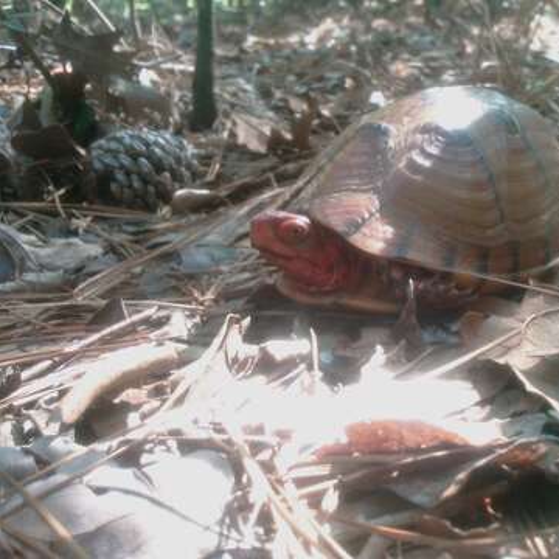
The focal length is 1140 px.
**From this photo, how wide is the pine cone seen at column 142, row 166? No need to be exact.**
I'd estimate 61 mm.

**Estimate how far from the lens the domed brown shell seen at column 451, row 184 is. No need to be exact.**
Close to 513 mm.

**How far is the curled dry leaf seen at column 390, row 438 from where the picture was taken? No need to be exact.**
Maybe 398 mm.

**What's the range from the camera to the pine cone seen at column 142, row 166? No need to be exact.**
Estimated at 661 mm.

